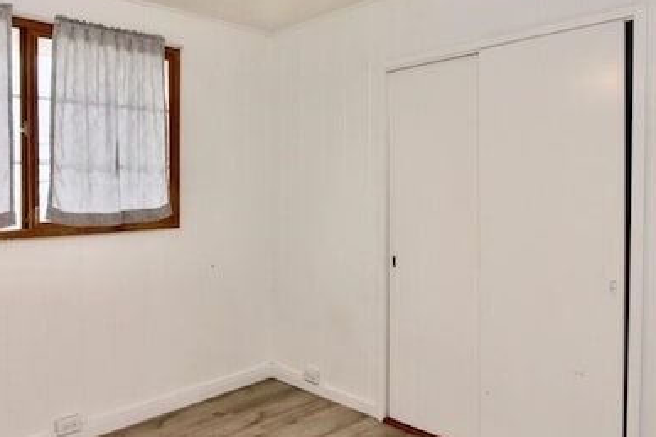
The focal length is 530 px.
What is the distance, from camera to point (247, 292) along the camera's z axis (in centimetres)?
386

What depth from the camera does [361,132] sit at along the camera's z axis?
11.2ft

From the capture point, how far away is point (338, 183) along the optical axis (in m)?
3.57

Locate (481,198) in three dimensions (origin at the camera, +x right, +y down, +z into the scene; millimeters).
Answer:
(794, -109, 2861)

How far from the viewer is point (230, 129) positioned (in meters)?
3.69

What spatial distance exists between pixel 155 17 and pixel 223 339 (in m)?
2.21

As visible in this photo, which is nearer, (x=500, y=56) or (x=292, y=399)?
(x=500, y=56)

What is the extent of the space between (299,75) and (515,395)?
8.04 feet

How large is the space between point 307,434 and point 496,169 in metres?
1.84

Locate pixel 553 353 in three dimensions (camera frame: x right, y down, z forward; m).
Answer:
(1.07, 0.65, 2.66)

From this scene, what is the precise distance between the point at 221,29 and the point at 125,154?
120cm

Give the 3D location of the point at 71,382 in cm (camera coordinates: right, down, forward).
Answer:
(-146, 93, 289)

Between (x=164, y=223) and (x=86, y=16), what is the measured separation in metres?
1.31

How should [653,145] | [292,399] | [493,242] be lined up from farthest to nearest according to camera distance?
[292,399] > [493,242] > [653,145]

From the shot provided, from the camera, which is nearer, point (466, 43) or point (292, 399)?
point (466, 43)

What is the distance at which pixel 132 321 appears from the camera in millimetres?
3166

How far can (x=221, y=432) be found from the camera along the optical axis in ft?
10.2

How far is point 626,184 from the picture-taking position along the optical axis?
2445 millimetres

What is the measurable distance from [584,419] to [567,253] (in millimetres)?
763

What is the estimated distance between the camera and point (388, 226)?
3.32 meters

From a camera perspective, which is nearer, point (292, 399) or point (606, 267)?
point (606, 267)

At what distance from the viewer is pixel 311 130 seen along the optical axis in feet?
12.2

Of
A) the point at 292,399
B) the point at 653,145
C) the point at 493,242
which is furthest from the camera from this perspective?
the point at 292,399
